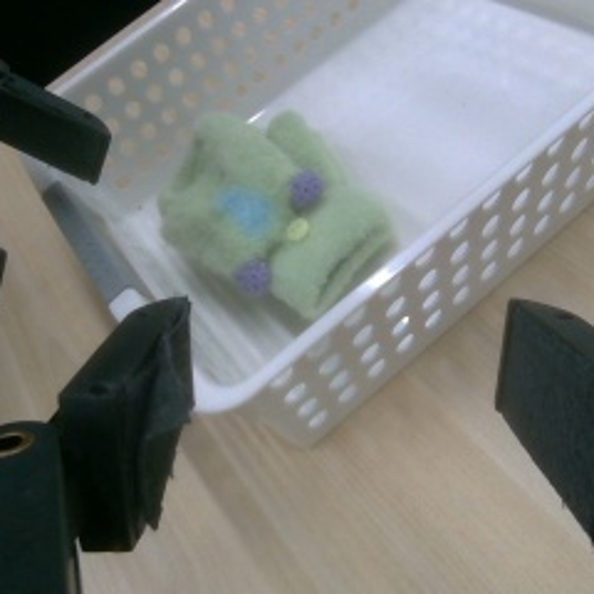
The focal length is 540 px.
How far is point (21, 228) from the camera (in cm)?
36.0
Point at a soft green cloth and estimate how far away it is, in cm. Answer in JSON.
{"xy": [268, 219], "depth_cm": 23.3}
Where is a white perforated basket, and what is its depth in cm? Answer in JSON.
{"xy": [488, 105], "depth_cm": 28.4}
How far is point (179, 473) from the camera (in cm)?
23.6
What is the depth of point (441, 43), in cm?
31.8
